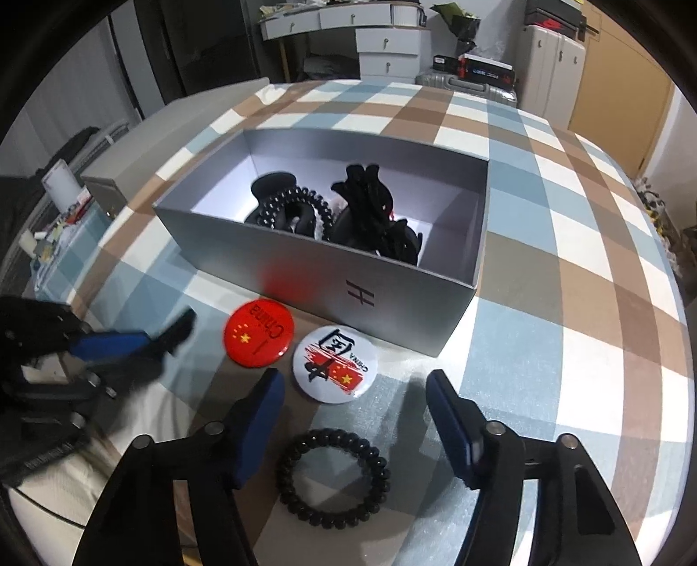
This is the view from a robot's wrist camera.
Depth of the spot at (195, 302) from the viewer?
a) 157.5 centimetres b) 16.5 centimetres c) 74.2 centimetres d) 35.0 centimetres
b
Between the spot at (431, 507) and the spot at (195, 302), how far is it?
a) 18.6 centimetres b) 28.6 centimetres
a
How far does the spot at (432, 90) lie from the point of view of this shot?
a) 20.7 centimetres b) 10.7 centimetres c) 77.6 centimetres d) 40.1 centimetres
d
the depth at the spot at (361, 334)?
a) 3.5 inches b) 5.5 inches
b
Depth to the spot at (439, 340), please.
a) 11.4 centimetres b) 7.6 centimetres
a
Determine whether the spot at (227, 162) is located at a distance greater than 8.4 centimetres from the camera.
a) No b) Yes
b
